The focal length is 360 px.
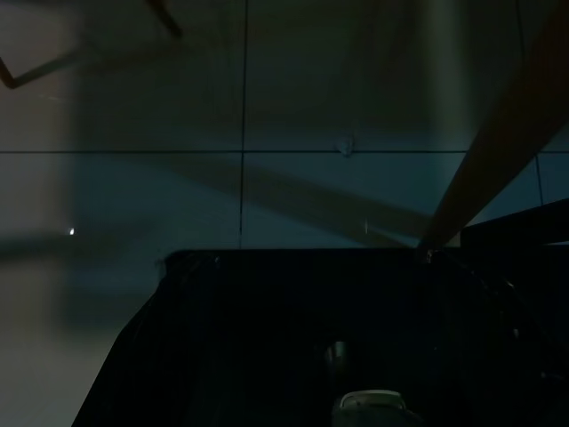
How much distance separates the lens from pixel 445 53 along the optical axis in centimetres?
82.2

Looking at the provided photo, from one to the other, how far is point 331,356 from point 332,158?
0.376 metres

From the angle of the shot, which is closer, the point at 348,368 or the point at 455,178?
the point at 455,178

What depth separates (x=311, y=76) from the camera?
0.792 meters

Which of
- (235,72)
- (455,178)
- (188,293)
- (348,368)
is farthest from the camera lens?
(235,72)

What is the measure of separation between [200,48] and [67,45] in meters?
0.302

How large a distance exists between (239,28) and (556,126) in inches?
28.27

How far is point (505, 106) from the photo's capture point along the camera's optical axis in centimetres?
29.0

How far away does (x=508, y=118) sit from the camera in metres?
0.289

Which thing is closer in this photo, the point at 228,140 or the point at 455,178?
the point at 455,178

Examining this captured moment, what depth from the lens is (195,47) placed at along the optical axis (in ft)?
2.634

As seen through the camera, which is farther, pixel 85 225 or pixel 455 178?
pixel 85 225

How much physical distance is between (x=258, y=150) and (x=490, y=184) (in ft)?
1.544

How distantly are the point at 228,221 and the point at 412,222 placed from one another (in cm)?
35.5

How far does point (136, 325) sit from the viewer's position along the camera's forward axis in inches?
3.06

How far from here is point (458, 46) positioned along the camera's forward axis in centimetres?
82.6

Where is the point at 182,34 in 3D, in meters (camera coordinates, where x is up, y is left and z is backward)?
(0.398, 0.234, -0.811)

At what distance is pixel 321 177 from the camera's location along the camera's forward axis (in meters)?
0.726

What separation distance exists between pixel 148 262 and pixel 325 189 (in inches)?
14.39

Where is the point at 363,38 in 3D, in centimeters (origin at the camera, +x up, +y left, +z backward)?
(39.6, -17.3, -82.8)

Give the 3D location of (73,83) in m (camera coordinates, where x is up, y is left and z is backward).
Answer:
(0.283, 0.470, -0.794)

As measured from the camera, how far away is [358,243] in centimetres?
69.4

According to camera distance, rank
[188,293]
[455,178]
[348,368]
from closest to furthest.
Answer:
[188,293] < [455,178] < [348,368]
